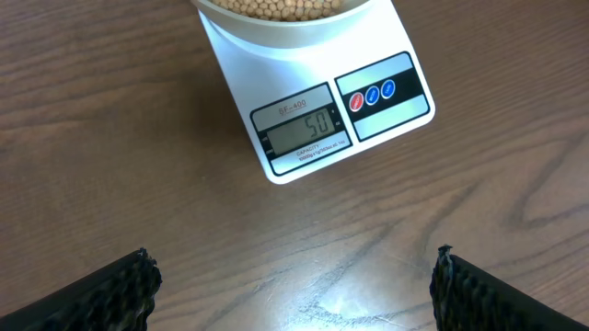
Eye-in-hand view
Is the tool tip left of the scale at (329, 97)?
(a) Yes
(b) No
a
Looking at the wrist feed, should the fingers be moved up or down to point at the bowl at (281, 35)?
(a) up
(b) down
a
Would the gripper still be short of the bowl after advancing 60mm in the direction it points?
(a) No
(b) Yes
b
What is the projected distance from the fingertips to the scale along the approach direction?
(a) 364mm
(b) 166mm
b
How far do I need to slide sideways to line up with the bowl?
left 8mm
